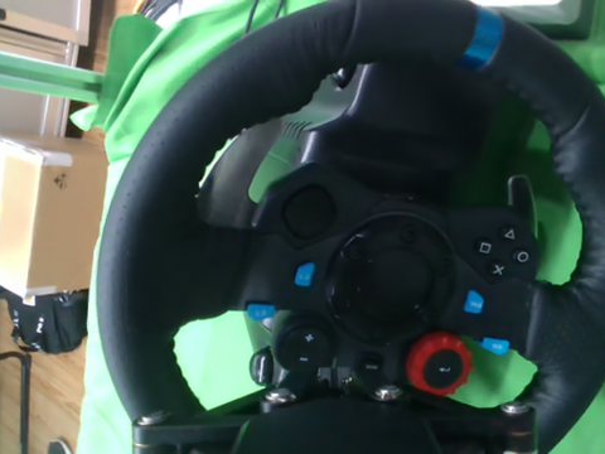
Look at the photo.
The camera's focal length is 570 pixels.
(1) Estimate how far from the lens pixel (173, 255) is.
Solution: The distance between the lens and pixel (173, 255) is 9.8in.
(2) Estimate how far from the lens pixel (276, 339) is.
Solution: The distance between the lens and pixel (276, 339) is 11.3in.
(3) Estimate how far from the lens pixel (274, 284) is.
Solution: The distance between the lens and pixel (274, 284) is 10.8in.
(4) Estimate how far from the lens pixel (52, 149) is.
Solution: The distance between the lens and pixel (52, 149) is 66.4in.
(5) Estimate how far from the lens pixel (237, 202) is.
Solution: The distance between the lens and pixel (237, 202) is 11.6in.
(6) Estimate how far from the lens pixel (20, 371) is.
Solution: The distance between the lens and pixel (20, 371) is 96.9in.
